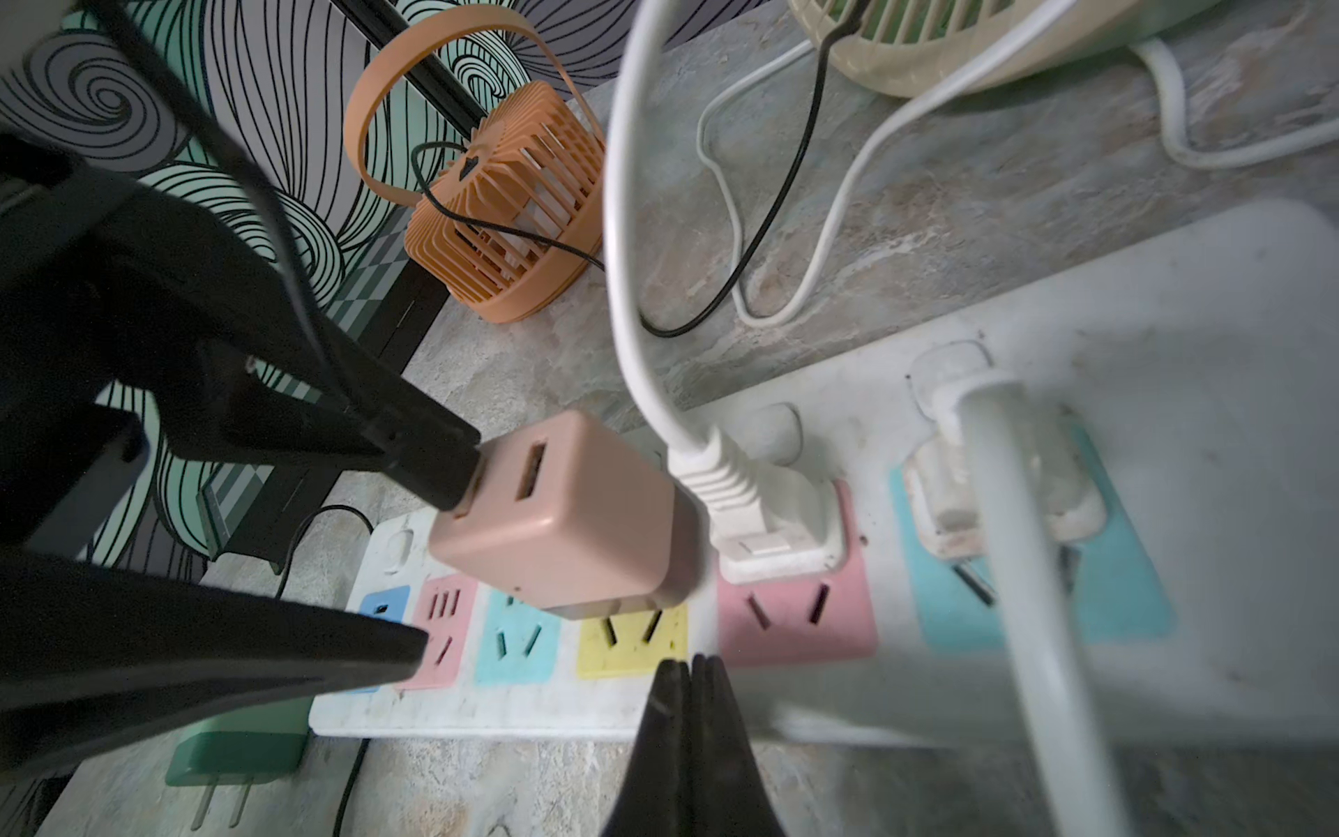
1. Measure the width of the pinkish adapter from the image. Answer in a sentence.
A gripper closing on the pinkish adapter needs an opening of about 2.3 inches.
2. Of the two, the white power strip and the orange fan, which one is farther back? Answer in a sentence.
Given the white power strip and the orange fan, the farther one from the lens is the orange fan.
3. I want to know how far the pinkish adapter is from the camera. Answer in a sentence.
As far as I can tell, the pinkish adapter is 3.7 inches from the camera.
